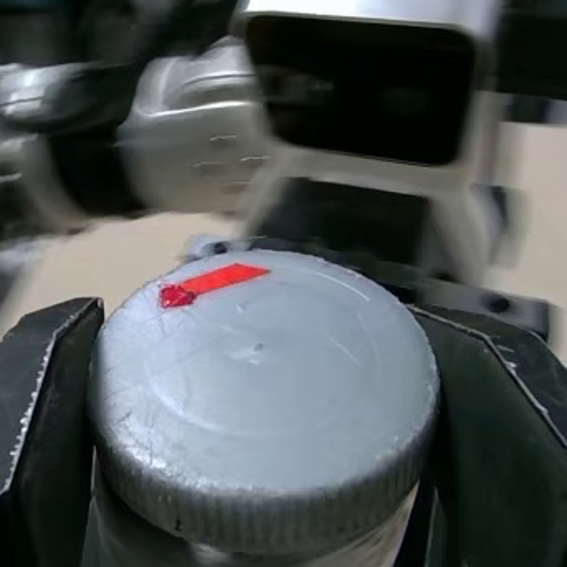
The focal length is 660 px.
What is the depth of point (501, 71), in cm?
11.6
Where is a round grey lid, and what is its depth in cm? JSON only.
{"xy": [263, 405], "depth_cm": 7.8}
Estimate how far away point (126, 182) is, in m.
0.25
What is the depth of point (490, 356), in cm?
7.6
